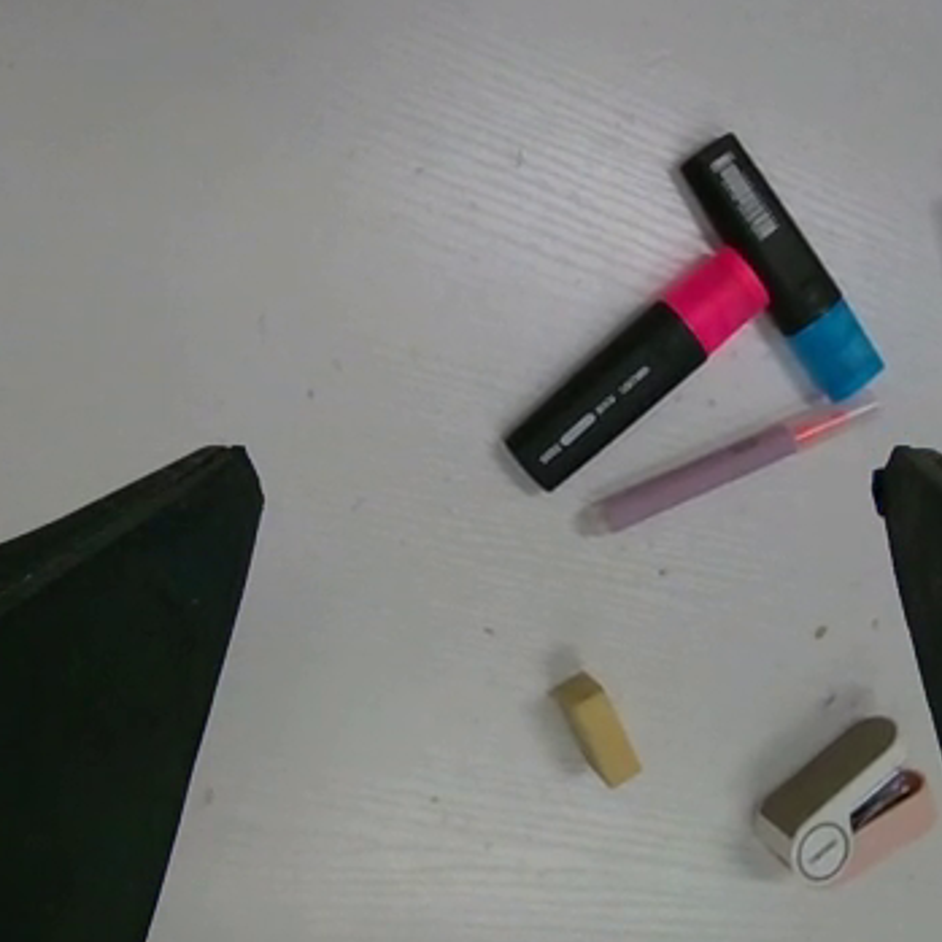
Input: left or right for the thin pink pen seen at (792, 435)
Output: Right
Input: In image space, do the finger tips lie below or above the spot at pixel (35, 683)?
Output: Above
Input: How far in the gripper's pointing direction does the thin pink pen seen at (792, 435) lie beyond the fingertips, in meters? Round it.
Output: 0.14 m
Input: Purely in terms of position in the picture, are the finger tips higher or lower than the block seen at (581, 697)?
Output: Higher
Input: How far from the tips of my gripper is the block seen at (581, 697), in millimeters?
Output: 222 mm
